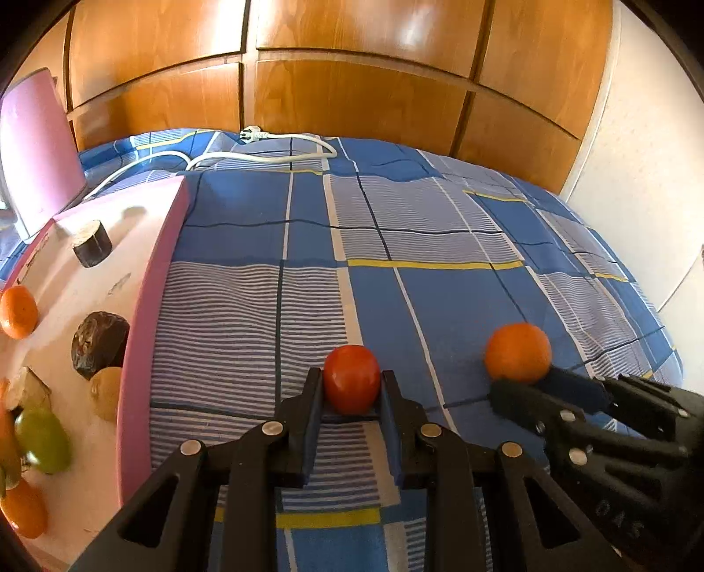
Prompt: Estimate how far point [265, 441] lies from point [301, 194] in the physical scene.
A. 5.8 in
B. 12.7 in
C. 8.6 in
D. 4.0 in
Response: C. 8.6 in

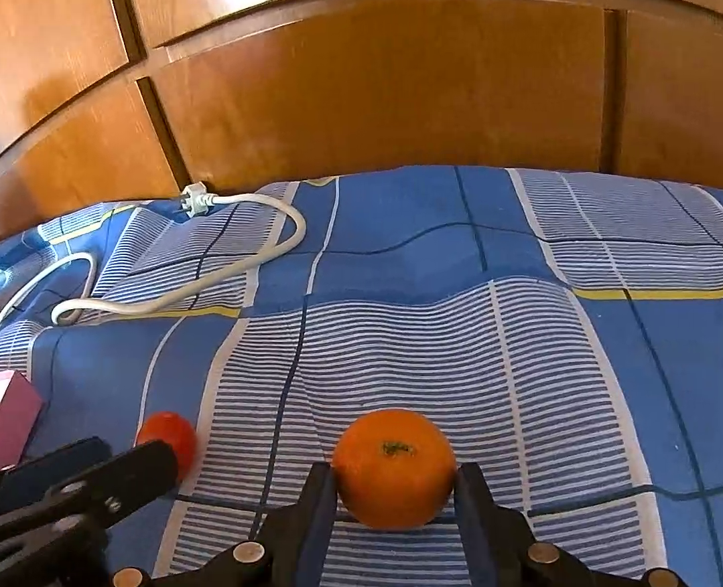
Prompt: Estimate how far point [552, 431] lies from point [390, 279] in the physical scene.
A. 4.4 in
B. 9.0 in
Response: A. 4.4 in

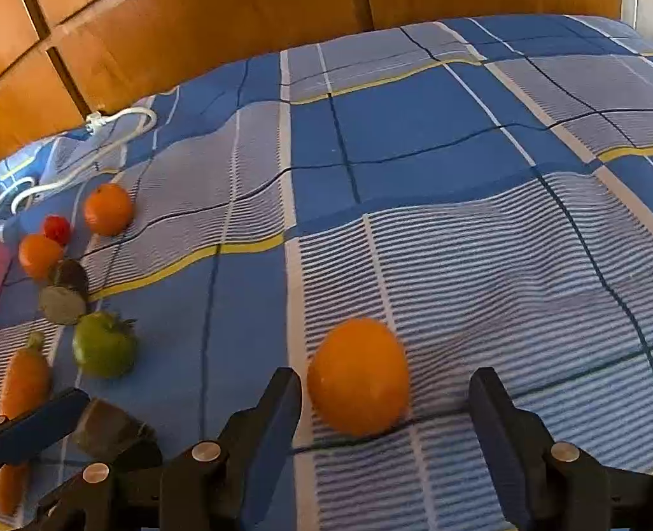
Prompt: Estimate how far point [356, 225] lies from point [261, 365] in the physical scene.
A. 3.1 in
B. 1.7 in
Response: A. 3.1 in

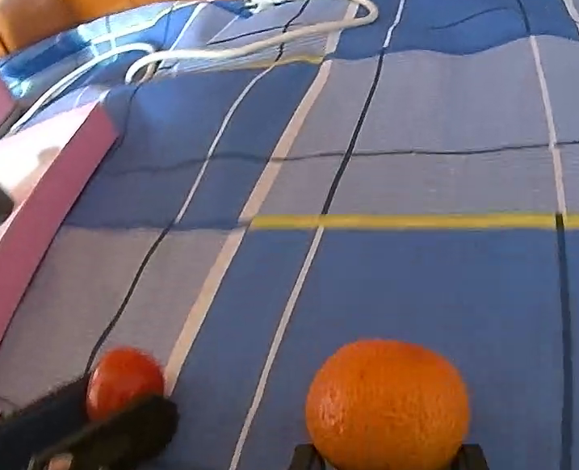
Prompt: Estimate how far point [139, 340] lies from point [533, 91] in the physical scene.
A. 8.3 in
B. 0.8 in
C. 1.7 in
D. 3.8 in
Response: A. 8.3 in

